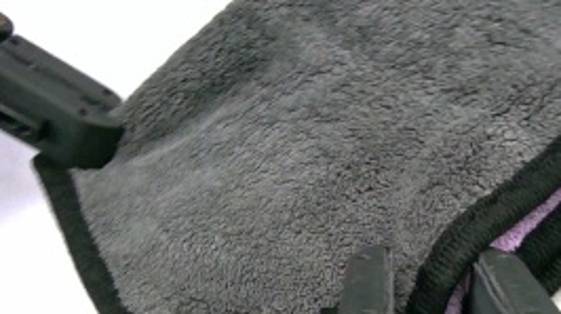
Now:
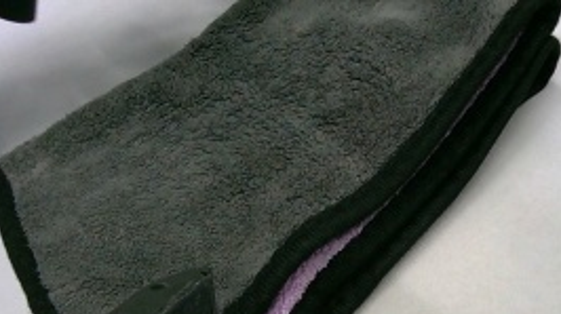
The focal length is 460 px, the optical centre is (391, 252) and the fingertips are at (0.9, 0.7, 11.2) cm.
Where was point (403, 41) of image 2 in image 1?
out of view
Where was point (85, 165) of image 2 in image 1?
[157, 154]
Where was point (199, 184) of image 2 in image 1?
[309, 176]
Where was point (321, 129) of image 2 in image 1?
[459, 103]
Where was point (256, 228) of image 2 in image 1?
[396, 239]
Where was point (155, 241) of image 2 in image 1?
[265, 254]
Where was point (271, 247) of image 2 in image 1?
[412, 264]
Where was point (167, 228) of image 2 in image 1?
[279, 237]
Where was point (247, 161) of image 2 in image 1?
[370, 146]
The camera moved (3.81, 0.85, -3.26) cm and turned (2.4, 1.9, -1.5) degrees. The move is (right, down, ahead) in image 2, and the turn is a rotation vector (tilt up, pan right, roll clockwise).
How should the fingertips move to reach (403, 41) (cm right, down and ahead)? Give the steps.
Same point in image 1: out of view, so can't triangulate
Depth by eye ~ 17.9 cm
Right of the camera = (x - centre x) * depth / focal length = (403 - 391) * 17.9 / 460 = 0.5 cm
Down from the camera = (y - centre y) * depth / focal length = (41 - 252) * 17.9 / 460 = -8.2 cm
From the fingertips = (right, down, depth) - fingertips = (0.5, -8.2, 17.9) - (0.9, 0.7, 11.2) = (-0.4, -8.9, 6.7) cm
Between the fingers? no
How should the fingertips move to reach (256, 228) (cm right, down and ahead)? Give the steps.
Same point in image 1: (396, 239)
Lens distortion: small
Corrected for the turn = (396, 239) rotated by (-2.4, -1.9, 1.5) degrees = (381, 258)
Parallax in x = 381 - 256 = 125 px
Pixels from centre = 381 - 391 = -10 px
Depth = (focal length * move right - pixels from centre * move ahead) / parallax = (460 * 3.81 - (-10) * (-3.26)) / 125 = (1752.6 - 32.6) / 125 = 1720 / 125 = 13.8 cm
Right of the camera = (x - centre x) * depth / focal length = (256 - 391) * 13.8 / 460 = -4.0 cm
Down from the camera = (y - centre y) * depth / focal length = (228 - 252) * 13.8 / 460 = -0.7 cm
From the fingertips = (right, down, depth) - fingertips = (-4.0, -0.7, 13.8) - (0.9, 0.7, 11.2) = (-4.9, -1.4, 2.6) cm
Between the fingers? no
